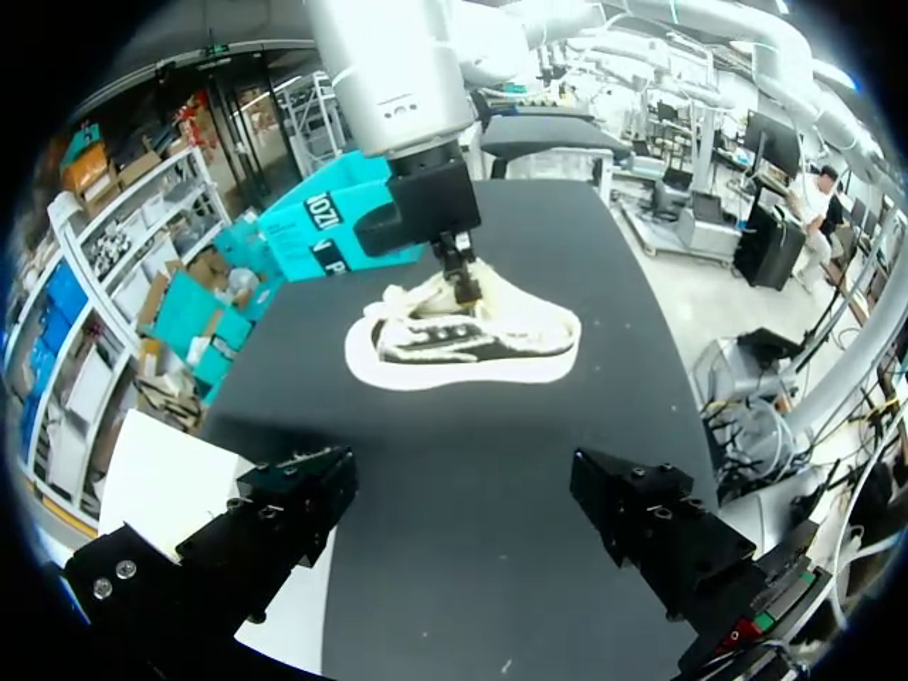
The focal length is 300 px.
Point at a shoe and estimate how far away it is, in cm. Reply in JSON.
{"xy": [414, 341], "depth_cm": 28.1}
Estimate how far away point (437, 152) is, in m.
0.191
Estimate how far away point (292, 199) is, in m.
0.501
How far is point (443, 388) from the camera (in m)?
0.328
